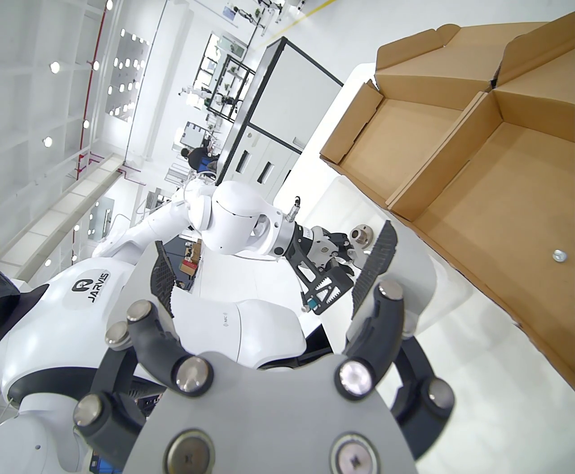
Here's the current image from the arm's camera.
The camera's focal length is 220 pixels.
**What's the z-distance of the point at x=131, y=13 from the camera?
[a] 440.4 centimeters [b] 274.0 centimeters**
a

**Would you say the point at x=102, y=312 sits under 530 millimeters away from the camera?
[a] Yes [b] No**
a

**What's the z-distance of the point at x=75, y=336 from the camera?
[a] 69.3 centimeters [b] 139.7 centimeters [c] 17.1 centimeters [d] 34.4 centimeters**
d

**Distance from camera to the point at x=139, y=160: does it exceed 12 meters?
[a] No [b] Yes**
a

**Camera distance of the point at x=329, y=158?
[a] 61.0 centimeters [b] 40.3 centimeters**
a

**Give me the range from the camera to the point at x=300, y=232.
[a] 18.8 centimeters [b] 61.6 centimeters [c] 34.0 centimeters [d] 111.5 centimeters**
c

